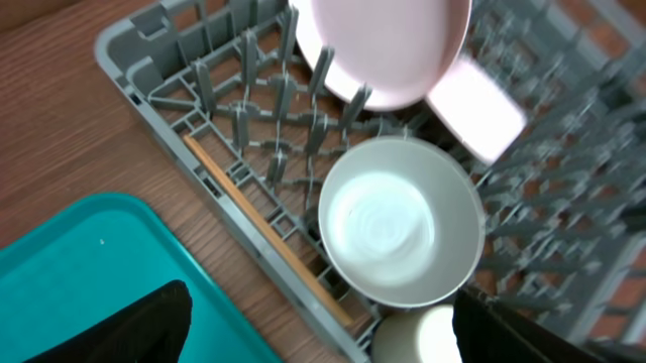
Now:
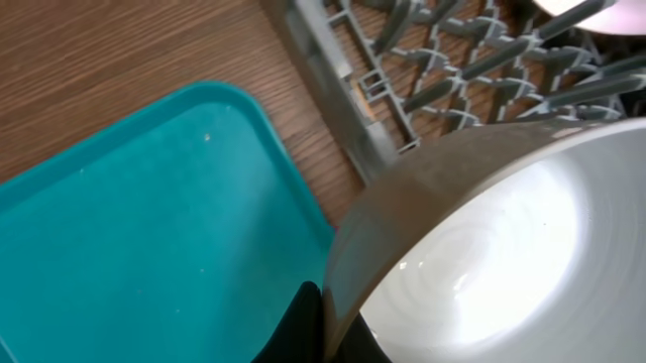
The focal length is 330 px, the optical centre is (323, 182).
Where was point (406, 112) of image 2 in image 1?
[269, 187]
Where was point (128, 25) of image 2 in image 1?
[19, 163]
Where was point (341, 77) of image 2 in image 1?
[191, 169]
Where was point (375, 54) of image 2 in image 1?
[237, 149]
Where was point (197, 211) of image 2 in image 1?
[98, 313]
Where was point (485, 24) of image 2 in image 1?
[310, 116]
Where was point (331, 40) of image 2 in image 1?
[181, 146]
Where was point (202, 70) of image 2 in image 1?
[93, 187]
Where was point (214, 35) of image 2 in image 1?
[101, 158]
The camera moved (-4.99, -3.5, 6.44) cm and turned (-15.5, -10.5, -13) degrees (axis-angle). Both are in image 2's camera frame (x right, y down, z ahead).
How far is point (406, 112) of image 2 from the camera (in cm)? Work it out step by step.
In image 1: (269, 187)
Lens distortion: small
With the camera's turn undone = (269, 187) rotated by (15.5, 10.5, 13) degrees = (340, 91)
Shift in x = 340 - 406 = -66 px
Pixels from centre = 340 - 323 = 17 px
Depth = (focal length * move right - pixels from centre * move ahead) / shift = (330 * (-4.99) - 17 * 6.44) / (-66) = (-1646.7 - 109.48) / (-66) = -1756.18 / (-66) = 26.6 cm
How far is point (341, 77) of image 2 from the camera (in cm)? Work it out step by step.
In image 1: (191, 169)
Lens distortion: small
With the camera's turn undone = (191, 169) rotated by (15.5, 10.5, 13) degrees = (268, 57)
Shift in x = 268 - 341 = -73 px
Pixels from centre = 268 - 323 = -55 px
Depth = (focal length * move right - pixels from centre * move ahead) / shift = (330 * (-4.99) - (-55) * 6.44) / (-73) = (-1646.7 - (-354.2)) / (-73) = -1292.5 / (-73) = 17.7 cm
